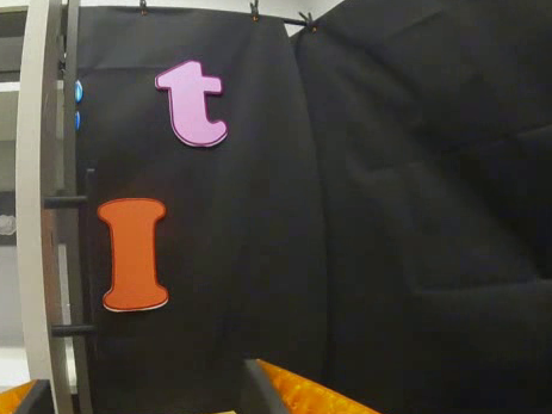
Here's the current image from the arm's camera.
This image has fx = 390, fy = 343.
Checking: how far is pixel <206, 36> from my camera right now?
The camera is separated from pixel <206, 36> by 103.6 cm.
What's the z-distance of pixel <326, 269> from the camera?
Seen from the camera, pixel <326, 269> lies at a depth of 104.5 cm.
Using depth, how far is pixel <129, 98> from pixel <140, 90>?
In the real scene, pixel <129, 98> and pixel <140, 90> are separated by 4.1 cm, point to point.
